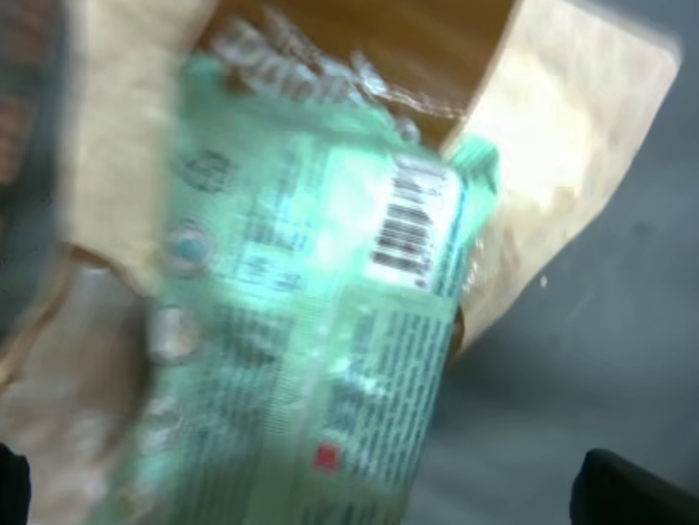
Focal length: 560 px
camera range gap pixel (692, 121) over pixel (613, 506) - 7.1 cm
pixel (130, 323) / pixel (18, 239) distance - 6.0 cm
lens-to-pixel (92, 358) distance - 14.3 cm
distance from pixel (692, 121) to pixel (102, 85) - 15.6 cm
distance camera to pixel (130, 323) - 13.6 cm
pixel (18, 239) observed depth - 16.4 cm
